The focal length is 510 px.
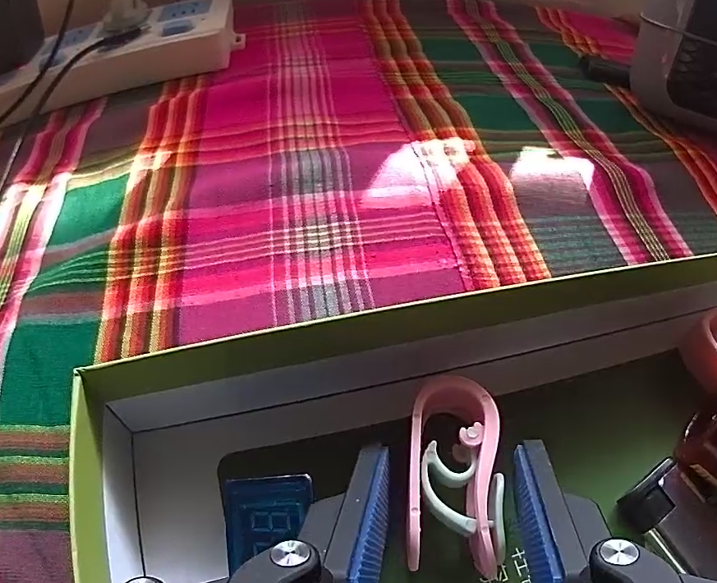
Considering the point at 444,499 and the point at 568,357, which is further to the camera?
the point at 568,357

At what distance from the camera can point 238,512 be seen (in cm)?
10.6

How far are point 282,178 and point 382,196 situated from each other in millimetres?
41

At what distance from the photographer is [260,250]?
177 mm

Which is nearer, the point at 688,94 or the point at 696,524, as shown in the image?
the point at 696,524

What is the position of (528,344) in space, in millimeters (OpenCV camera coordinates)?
(48, 15, 138)

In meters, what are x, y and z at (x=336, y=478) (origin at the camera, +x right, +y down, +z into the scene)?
(-0.007, 0.048, 0.125)

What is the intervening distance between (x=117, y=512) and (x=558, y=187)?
0.645 feet

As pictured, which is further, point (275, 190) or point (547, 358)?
point (275, 190)

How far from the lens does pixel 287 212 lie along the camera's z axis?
0.189 meters

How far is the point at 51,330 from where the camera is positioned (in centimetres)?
15.4

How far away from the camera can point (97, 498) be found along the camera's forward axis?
0.323ft

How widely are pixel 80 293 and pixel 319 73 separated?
0.565ft

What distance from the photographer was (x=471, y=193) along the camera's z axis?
195 millimetres

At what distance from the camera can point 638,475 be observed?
0.122 metres

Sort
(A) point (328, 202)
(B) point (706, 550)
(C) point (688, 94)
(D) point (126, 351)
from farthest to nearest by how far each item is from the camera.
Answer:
(C) point (688, 94), (A) point (328, 202), (D) point (126, 351), (B) point (706, 550)

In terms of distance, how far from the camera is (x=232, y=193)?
0.196m

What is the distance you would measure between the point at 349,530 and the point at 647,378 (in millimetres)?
112

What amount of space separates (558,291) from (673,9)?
206mm

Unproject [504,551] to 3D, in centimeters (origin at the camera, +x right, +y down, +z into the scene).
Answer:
(3.4, 6.4, 11.0)

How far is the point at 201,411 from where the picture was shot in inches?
5.10

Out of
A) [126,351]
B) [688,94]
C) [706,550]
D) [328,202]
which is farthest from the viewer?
[688,94]

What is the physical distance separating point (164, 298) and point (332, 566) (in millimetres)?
116
